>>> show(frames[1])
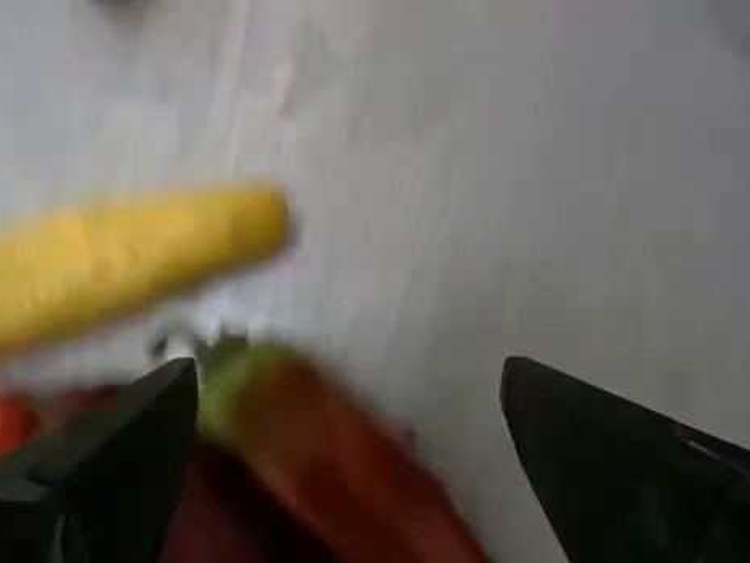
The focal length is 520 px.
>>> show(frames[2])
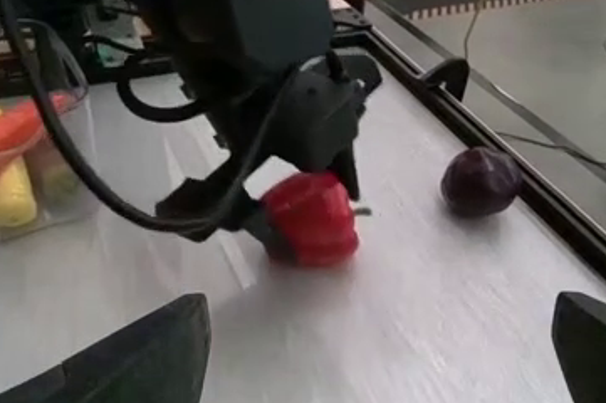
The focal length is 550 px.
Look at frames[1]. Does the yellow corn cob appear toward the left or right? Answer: Left.
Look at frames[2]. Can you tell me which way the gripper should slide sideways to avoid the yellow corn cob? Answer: Right.
